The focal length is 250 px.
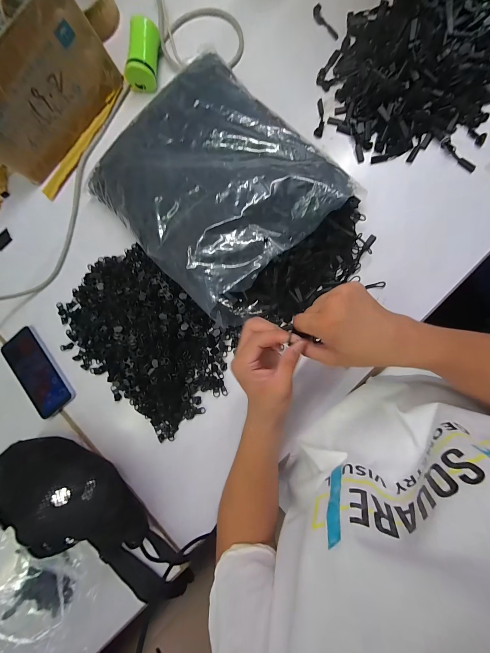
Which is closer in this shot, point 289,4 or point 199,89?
point 199,89

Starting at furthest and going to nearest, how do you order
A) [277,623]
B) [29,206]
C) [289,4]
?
[29,206], [289,4], [277,623]

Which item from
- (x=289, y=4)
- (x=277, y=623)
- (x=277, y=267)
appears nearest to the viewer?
(x=277, y=623)

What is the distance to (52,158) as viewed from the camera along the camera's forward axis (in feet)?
1.537

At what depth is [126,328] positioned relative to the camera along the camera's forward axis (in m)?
0.400

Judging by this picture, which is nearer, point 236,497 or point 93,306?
point 236,497

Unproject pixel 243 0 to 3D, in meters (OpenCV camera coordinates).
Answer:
(-0.002, -0.552, 0.431)

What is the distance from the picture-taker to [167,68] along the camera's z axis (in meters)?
0.450

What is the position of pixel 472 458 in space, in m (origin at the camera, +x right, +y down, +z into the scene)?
(0.186, 0.108, 0.208)

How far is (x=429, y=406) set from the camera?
0.972ft

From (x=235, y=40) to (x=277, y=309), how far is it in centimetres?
45.9

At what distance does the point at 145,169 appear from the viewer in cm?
37.2

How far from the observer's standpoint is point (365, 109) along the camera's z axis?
0.374 m

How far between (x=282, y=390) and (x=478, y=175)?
416 millimetres

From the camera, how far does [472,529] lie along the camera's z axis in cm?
17.1

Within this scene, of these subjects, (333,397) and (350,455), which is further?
(333,397)

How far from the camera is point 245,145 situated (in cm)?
35.6

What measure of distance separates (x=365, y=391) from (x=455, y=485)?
162 millimetres

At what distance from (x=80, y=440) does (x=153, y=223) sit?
0.394m

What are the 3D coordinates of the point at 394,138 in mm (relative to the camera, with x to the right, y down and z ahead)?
(218, -276, 373)

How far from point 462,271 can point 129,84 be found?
0.622 meters

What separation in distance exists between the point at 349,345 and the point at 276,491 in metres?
0.239

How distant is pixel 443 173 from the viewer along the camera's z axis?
0.367 m
